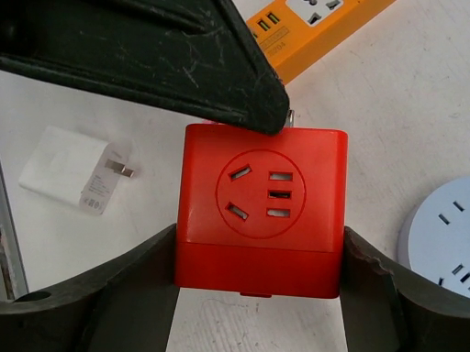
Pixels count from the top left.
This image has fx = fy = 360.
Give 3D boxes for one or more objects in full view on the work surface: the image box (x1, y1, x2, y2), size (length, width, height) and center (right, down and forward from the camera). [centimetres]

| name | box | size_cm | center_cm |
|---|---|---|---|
| white charger adapter | [18, 126, 133, 214] | [7.0, 5.7, 3.2] | [-11.5, -0.4, 29.2] |

